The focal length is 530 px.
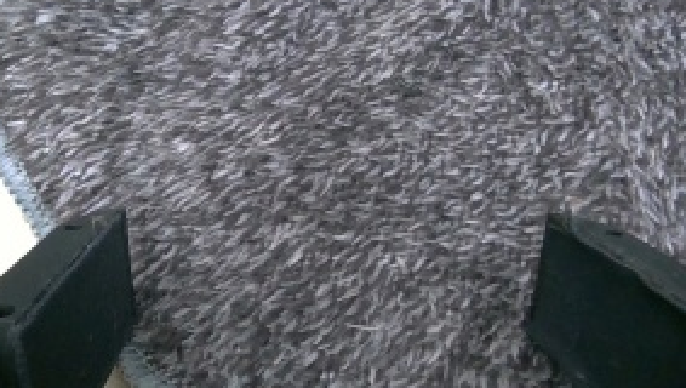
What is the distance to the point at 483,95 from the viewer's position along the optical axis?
151mm

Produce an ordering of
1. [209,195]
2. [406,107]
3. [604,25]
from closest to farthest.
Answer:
[209,195] → [406,107] → [604,25]

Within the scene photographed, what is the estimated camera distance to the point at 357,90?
0.149 metres

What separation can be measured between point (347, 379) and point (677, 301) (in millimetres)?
55

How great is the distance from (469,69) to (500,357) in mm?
86

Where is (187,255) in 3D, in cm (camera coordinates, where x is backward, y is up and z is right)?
(-11.5, -1.4, -3.5)

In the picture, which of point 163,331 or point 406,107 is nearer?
point 163,331

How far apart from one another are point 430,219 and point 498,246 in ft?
0.052

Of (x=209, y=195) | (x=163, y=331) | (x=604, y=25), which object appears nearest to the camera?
(x=163, y=331)

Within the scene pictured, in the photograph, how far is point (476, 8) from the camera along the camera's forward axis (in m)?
0.171

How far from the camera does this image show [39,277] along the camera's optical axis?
0.069 meters

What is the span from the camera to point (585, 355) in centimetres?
8.9

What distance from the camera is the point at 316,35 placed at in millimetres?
162

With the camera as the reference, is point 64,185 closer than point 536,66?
Yes

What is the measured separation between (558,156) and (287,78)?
7.4cm

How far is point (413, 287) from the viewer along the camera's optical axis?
4.49 inches

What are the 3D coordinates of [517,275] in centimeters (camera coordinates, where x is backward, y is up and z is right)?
(-11.7, -1.8, 3.7)

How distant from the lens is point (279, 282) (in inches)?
4.39

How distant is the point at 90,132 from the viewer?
14.0cm

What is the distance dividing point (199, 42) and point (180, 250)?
0.240ft

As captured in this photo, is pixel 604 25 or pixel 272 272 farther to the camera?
pixel 604 25

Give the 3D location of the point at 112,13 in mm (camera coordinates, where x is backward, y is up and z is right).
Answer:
(-159, 56, -72)
